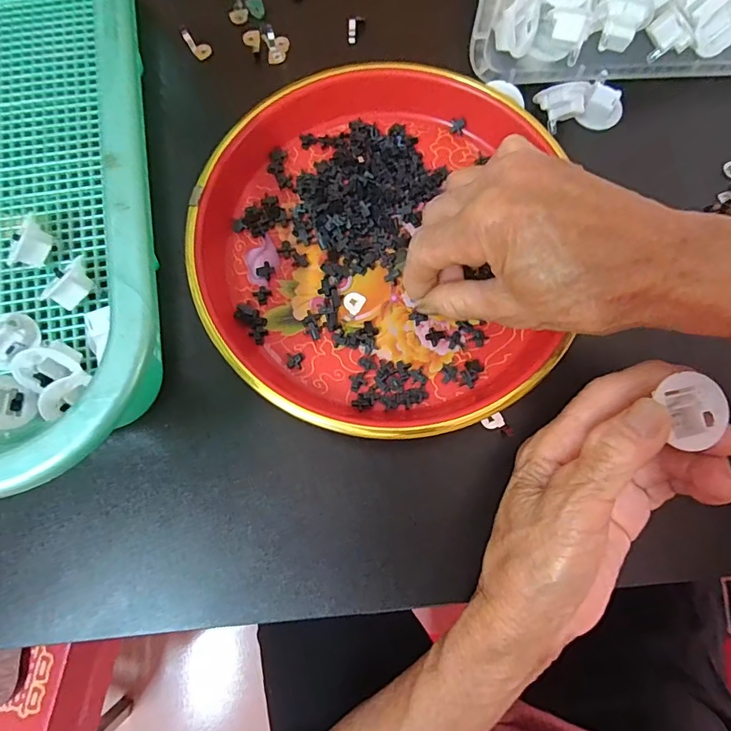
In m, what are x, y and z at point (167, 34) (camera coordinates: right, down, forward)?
(-0.136, -0.228, 0.325)

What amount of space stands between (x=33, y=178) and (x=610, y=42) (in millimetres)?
363

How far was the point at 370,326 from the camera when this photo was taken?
269 mm

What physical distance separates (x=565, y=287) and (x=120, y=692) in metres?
1.110

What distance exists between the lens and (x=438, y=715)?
0.748ft

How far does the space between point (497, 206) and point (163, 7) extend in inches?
11.67

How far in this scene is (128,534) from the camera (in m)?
0.253

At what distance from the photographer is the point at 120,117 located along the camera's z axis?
0.621ft

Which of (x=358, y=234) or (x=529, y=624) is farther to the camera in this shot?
(x=358, y=234)

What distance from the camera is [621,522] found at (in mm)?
227

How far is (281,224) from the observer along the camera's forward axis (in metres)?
0.286

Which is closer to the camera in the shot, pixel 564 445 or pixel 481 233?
pixel 481 233

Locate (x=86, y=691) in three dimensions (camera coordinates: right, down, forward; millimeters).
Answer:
(-387, 454, 655)

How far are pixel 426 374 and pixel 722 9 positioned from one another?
0.934 ft

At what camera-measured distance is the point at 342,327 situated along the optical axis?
271 mm

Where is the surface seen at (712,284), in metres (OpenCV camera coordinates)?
(0.126, -0.029, 0.171)

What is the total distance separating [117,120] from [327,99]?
147 millimetres

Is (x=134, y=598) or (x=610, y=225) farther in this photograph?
(x=134, y=598)

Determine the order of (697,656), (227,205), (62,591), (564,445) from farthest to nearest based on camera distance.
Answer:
1. (697,656)
2. (227,205)
3. (62,591)
4. (564,445)

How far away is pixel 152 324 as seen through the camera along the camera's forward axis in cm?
17.6

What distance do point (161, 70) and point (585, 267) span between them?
307 mm

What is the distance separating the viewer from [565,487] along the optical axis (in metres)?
0.196

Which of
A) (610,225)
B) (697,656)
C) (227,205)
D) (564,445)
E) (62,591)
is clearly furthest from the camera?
(697,656)
